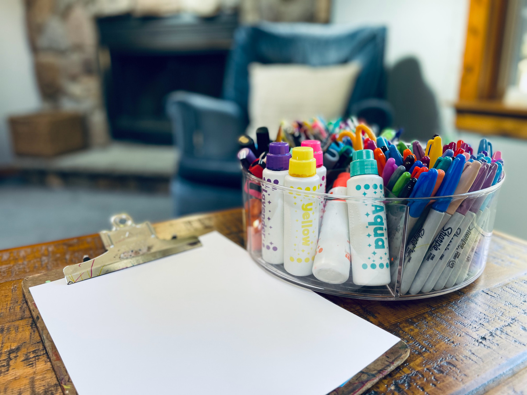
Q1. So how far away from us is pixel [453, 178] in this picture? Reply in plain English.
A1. Looking through the camera, pixel [453, 178] is about 48.7 cm away.

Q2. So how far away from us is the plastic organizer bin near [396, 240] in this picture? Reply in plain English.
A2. Looking through the camera, the plastic organizer bin near [396, 240] is about 50.6 cm away.

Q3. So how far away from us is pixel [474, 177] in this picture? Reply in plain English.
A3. Looking through the camera, pixel [474, 177] is about 48.9 cm away.

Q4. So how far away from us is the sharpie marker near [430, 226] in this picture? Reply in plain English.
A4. Looking through the camera, the sharpie marker near [430, 226] is about 49.6 cm away.

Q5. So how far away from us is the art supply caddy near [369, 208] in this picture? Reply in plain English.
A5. Looking through the camera, the art supply caddy near [369, 208] is about 50.2 cm away.

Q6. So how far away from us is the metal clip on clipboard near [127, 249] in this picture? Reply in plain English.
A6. Looking through the camera, the metal clip on clipboard near [127, 249] is about 60.7 cm away.

